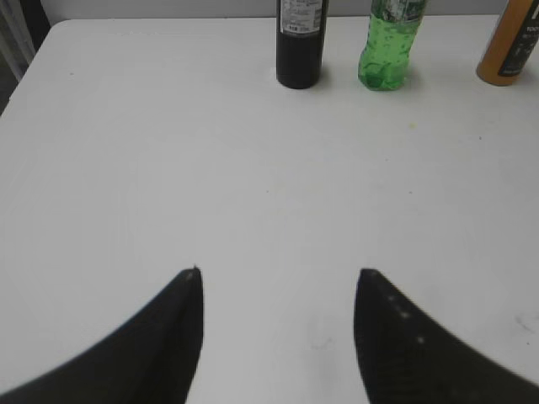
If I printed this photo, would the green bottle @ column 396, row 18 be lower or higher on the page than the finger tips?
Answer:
Higher
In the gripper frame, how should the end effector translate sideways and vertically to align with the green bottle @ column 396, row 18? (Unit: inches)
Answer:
Right 5 inches; up 3 inches
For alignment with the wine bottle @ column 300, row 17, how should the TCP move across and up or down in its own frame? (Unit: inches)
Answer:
Right 1 inch; up 3 inches
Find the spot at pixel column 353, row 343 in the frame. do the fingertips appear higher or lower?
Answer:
Higher
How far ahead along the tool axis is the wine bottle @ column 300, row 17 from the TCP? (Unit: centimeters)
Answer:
40 centimeters
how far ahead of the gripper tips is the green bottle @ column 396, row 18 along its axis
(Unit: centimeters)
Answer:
40 centimeters
